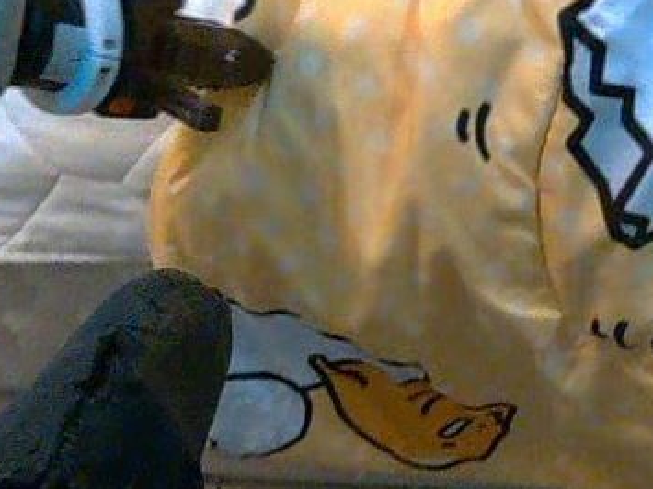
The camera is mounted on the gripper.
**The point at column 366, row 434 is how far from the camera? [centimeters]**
approximately 54.4 centimeters

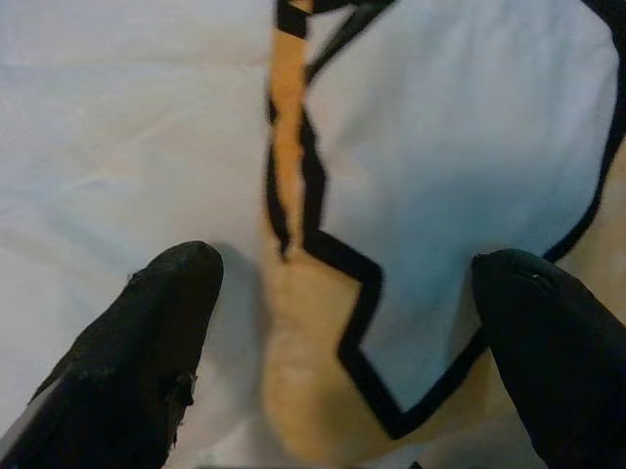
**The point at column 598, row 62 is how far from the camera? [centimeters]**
approximately 10.7 centimeters

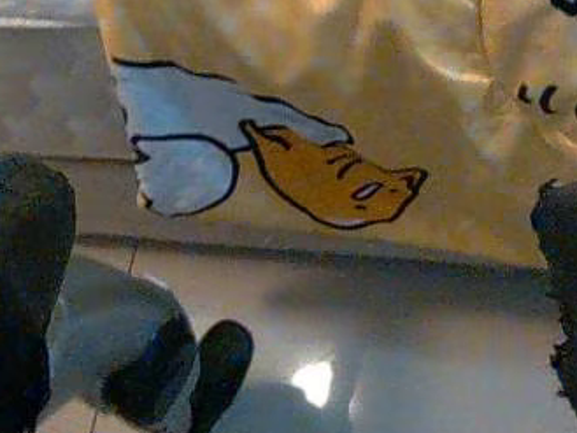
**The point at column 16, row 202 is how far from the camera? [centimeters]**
approximately 8.4 centimeters

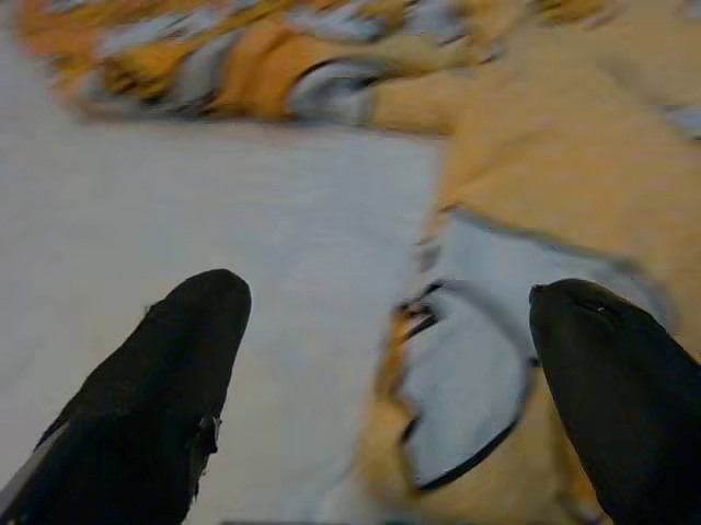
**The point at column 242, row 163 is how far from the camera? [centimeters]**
approximately 43.4 centimeters

